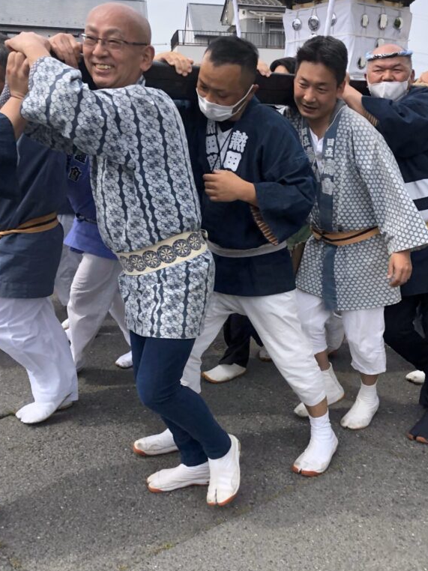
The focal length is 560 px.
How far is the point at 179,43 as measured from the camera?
32.9 m

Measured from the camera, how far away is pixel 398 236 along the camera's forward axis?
2.32 m

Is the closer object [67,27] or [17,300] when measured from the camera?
[17,300]

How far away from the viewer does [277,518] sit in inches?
81.6

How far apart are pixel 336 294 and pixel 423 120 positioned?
0.85 metres

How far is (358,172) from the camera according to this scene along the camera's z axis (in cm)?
238

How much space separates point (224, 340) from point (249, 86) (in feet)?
7.40

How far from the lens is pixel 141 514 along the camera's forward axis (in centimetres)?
210

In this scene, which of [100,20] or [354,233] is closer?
[100,20]

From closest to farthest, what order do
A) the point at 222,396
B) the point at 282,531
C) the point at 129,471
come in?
the point at 282,531 < the point at 129,471 < the point at 222,396

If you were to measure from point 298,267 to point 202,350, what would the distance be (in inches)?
27.8

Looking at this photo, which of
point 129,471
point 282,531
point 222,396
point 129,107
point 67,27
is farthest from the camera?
point 67,27

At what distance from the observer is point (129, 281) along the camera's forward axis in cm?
194

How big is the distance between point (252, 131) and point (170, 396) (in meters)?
1.02

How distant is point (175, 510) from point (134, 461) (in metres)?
0.40

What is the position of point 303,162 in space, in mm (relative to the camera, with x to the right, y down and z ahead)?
(339, -461, 2083)

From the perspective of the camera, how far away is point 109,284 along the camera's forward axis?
3.14 meters

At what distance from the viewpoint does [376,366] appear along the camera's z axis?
263cm

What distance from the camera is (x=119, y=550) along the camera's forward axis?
1918 millimetres

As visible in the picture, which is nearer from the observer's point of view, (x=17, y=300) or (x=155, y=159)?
(x=155, y=159)

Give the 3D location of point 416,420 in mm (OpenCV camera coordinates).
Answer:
(1049, 701, 2822)

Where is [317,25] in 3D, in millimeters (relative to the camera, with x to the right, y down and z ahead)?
(1830, -4598, 9804)

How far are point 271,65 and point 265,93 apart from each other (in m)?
1.44
